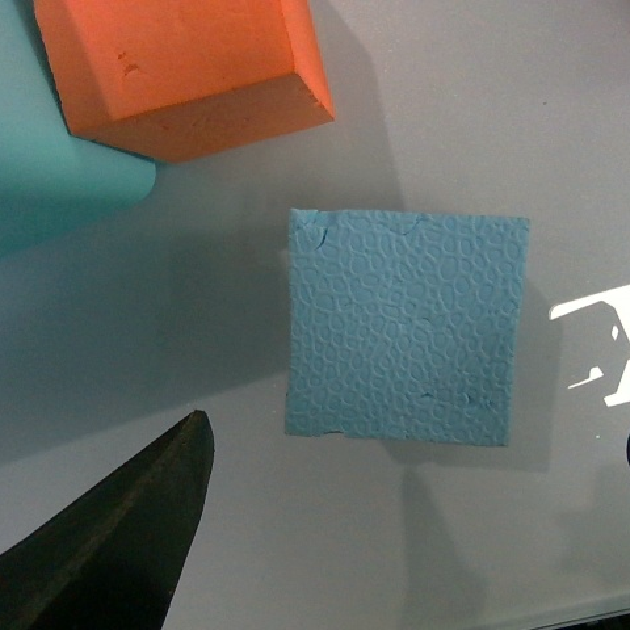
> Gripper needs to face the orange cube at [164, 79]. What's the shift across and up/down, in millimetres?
60 left, 57 up
